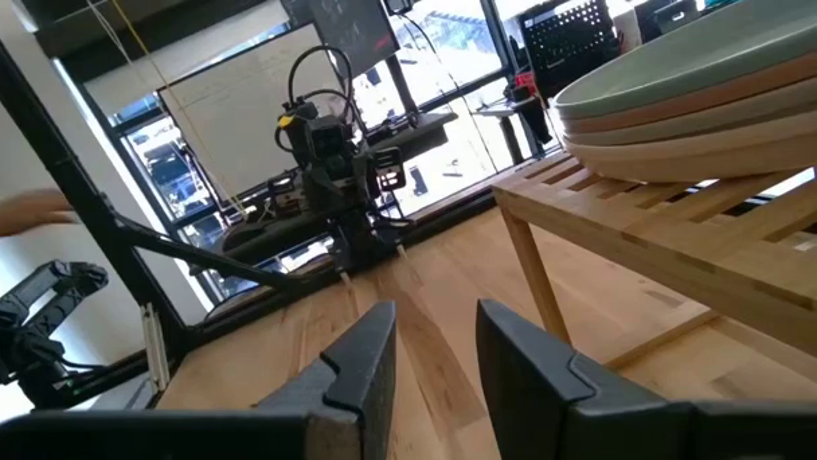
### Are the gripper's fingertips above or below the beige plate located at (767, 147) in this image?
Below.

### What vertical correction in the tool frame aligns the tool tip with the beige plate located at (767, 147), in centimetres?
Up 3.5 cm.

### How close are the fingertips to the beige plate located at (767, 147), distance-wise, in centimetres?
13.1 cm.

